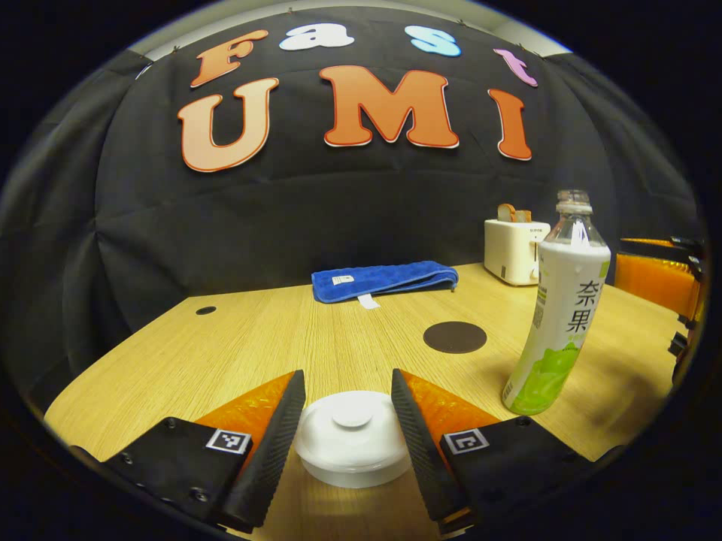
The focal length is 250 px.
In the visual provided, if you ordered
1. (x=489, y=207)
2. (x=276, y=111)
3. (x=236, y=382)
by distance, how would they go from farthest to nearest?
(x=489, y=207) > (x=276, y=111) > (x=236, y=382)

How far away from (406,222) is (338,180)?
21.3 cm

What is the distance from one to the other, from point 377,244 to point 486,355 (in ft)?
1.420

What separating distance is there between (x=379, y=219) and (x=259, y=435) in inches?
23.16

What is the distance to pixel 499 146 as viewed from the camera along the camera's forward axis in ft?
1.661

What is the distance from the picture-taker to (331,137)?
514mm

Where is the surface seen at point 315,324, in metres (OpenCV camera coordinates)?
(-0.083, 0.114, 0.426)

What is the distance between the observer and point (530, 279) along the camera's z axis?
0.453 metres

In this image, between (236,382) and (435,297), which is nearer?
(236,382)

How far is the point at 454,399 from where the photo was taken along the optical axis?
3.98 inches

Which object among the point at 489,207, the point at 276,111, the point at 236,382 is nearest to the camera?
the point at 236,382

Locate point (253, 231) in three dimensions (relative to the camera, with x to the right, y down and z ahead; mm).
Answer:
(-283, -117, 581)

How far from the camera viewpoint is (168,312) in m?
0.485

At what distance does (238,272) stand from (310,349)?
40.9cm

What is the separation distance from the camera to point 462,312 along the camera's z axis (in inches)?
15.78

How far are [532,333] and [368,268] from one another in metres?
0.501

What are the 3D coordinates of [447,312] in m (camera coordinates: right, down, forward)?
(0.159, 0.087, 0.412)

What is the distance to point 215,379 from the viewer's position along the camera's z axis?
24.6 centimetres

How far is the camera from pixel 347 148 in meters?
0.529

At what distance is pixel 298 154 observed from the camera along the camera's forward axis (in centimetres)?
52.3

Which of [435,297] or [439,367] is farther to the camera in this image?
[435,297]

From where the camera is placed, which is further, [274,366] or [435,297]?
[435,297]

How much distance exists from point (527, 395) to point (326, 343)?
0.292 m
